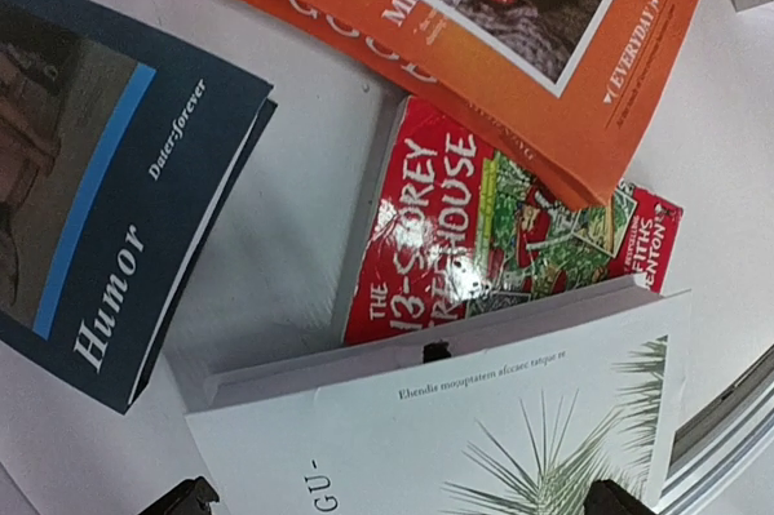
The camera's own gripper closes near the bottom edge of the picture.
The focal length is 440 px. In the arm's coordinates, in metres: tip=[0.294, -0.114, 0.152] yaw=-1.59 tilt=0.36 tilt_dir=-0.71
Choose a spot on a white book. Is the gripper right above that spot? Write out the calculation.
White book: pixel (403, 479)
Where the gripper would land: (344, 354)
Offset right in the image ≈ 0.024 m
Offset up in the image ≈ -0.063 m
Image right, in the arm's axes = (cos(yaw), sin(yaw)) = (cos(-1.59), sin(-1.59)) = (-0.019, -1.000)
Image up, in the arm's axes = (-sin(yaw), cos(yaw)) = (1.000, -0.019)
Move = offset right · image right + offset up · image up = 0.024 · (-0.019, -1.000) + (-0.063) · (1.000, -0.019) = (-0.063, -0.023) m
Goal = tip + move = (0.294, -0.114) + (-0.063, -0.023) = (0.231, -0.137) m
Length of the move = √((-0.063)² + (-0.023)²) = 0.067 m
Lined up (within 0.02 m)? 0.067 ≥ 0.02, so no
